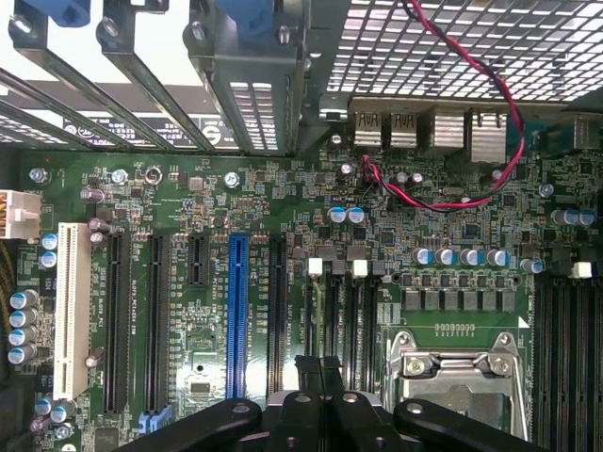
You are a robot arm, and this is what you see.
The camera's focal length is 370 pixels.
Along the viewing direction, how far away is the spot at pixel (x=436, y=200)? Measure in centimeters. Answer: It's 20.0 cm away.
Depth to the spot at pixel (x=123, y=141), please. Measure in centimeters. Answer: Around 17.9 cm.
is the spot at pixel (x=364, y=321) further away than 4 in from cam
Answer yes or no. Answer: Yes
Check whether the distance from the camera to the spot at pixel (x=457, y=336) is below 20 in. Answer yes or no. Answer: Yes
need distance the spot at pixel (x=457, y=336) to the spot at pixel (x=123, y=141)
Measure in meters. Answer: Estimated: 0.198 m.
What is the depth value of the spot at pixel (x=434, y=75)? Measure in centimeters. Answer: 14.2 cm, roughly.
